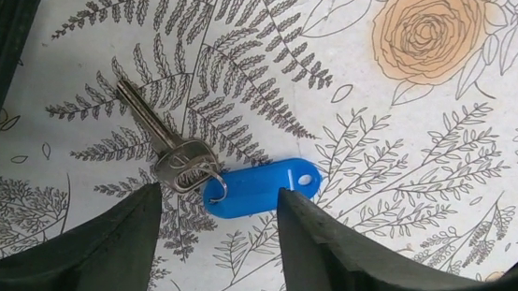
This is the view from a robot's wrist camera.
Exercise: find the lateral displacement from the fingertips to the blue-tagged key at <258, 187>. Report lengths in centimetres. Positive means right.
1.7
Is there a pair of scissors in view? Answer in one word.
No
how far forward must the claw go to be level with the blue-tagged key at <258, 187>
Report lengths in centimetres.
1.0
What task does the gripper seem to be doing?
Picking up some keys
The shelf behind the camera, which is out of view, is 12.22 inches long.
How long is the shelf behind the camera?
12.22 inches
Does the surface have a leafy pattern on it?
Yes, it is covered with drawn leaves and stems.
